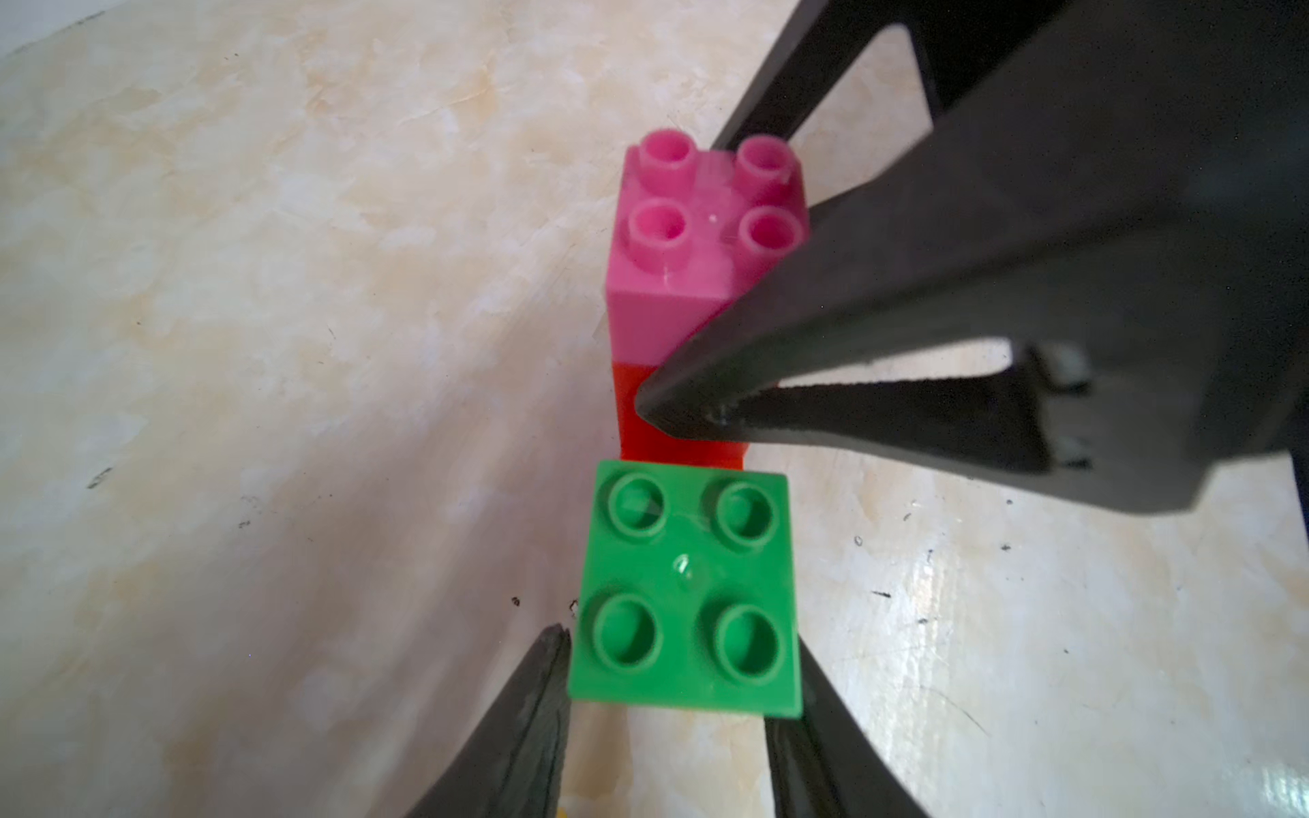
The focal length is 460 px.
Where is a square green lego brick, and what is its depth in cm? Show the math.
Location: (688, 637)
Edges: (583, 579), (793, 596)
Apparent span = √((793 - 583)² + (596 - 579)²) = 211 px
Physical span ≈ 3.0 cm
Distance from the camera = focal length · physical span / apparent span = 460 · 3.0 / 211 = 6.5 cm
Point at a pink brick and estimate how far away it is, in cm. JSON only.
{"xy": [711, 219], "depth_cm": 7.3}
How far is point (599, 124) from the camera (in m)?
0.272
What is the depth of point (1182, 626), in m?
0.158
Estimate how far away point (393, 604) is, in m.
0.149
